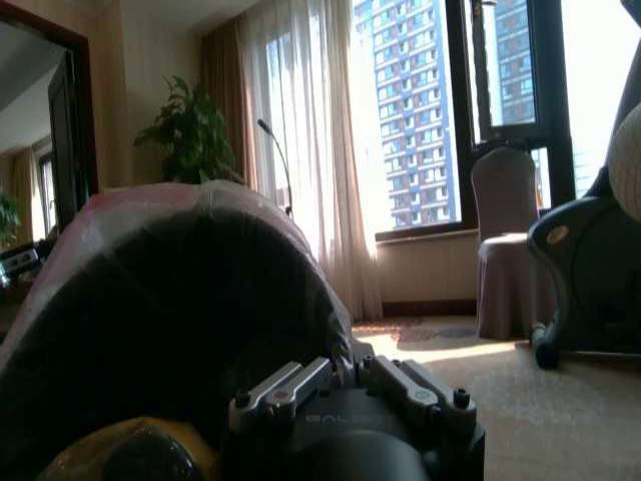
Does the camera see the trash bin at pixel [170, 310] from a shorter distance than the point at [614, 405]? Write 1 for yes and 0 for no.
1
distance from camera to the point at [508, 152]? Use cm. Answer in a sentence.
The range from the camera to the point at [508, 152] is 226.0 cm.
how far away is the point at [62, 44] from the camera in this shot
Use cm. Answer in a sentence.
The camera is separated from the point at [62, 44] by 273.5 cm.
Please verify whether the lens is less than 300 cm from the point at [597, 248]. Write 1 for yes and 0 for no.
1
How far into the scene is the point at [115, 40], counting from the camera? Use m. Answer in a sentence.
From the lens, the point at [115, 40] is about 2.734 m away.
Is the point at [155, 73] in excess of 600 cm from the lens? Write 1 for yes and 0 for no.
0
